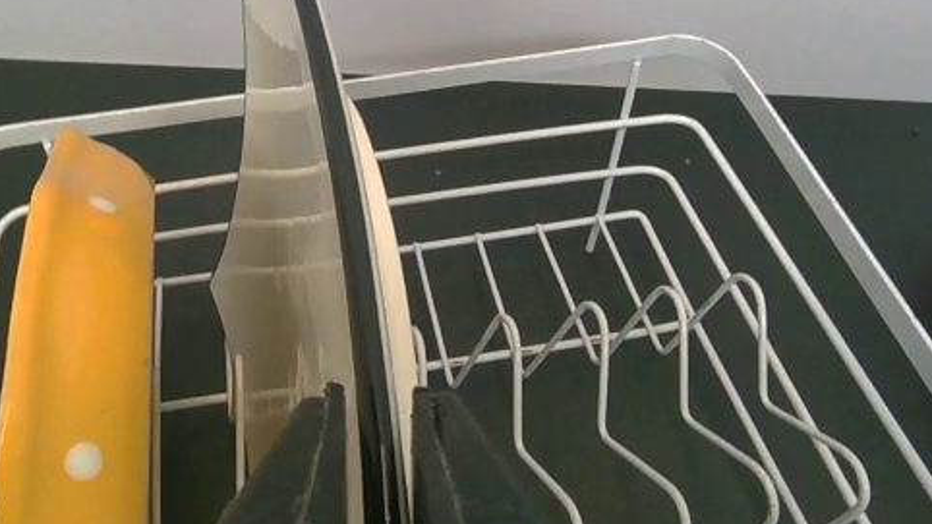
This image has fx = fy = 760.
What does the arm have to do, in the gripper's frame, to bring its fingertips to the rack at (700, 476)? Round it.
Move 13 centimetres right, 17 centimetres down and 15 centimetres forward.

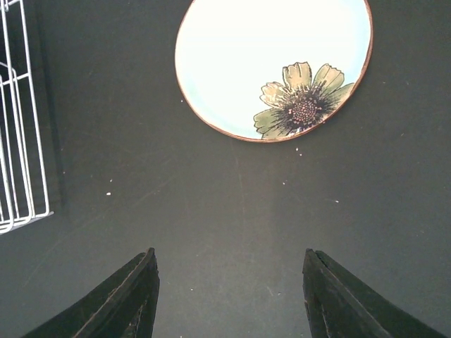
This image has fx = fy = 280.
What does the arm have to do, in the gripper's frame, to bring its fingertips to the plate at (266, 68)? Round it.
Move 4 centimetres right, 4 centimetres up and 24 centimetres forward.

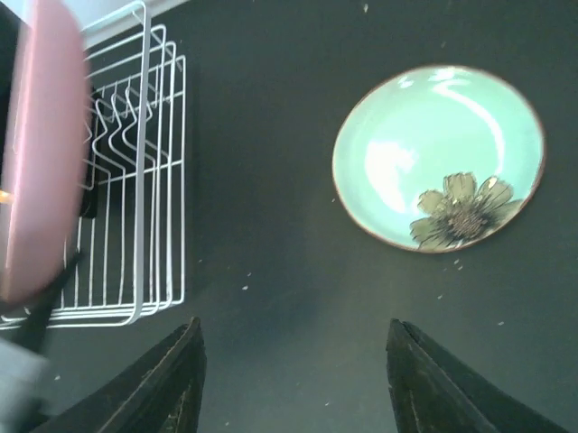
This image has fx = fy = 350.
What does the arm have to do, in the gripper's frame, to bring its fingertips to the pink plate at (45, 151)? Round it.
Move 11 centimetres left, 3 centimetres up and 8 centimetres forward.

